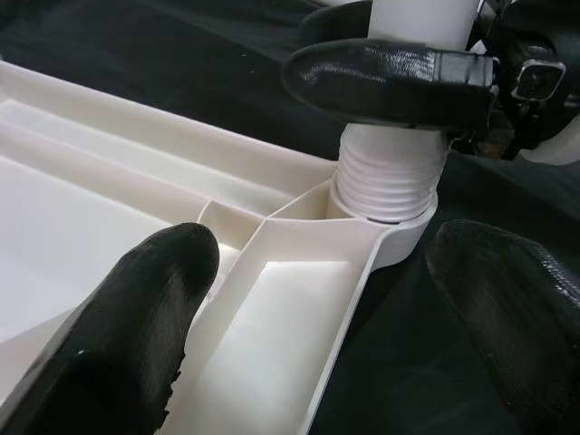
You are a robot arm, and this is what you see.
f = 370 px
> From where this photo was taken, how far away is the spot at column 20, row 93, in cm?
I'd say 32.2 centimetres.
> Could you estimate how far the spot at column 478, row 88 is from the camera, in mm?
Roughly 103 millimetres from the viewpoint.
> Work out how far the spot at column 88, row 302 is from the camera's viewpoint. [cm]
Maybe 6.3 centimetres.
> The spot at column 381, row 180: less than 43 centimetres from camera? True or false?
true
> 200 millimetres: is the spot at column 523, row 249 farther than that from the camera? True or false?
false
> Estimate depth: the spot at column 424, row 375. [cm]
Estimated at 18.9 centimetres.
